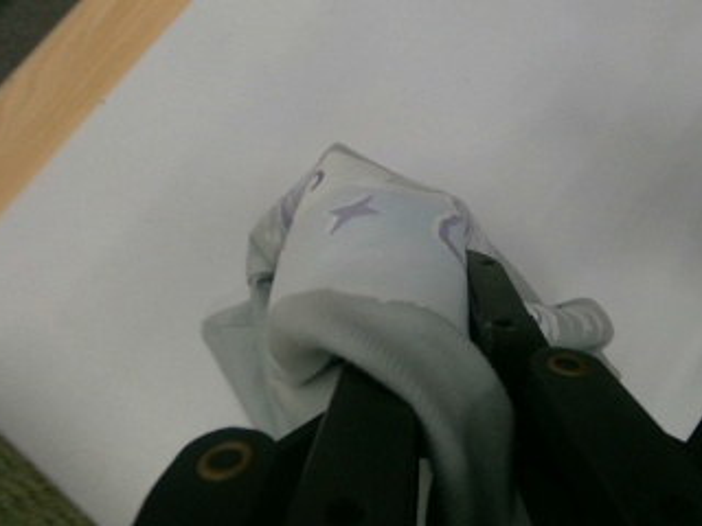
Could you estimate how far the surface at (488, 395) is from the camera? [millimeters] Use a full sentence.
The camera is separated from the surface at (488, 395) by 73 mm.
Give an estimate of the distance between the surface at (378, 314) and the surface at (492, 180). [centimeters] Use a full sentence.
The direct distance between the surface at (378, 314) and the surface at (492, 180) works out to 29.4 cm.
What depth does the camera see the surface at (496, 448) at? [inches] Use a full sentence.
The camera is separated from the surface at (496, 448) by 2.8 in.
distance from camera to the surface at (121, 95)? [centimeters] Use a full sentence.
The surface at (121, 95) has a depth from the camera of 39.2 cm.
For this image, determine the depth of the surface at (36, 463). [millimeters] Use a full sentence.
The distance from the camera to the surface at (36, 463) is 358 mm.
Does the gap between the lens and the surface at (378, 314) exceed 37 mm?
yes
